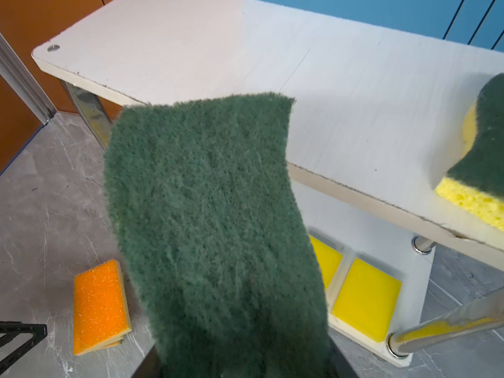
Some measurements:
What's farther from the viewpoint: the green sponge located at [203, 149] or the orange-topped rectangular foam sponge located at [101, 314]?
orange-topped rectangular foam sponge

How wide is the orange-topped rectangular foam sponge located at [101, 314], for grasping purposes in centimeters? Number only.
8.2

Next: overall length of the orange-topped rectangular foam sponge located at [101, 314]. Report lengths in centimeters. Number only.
11.8

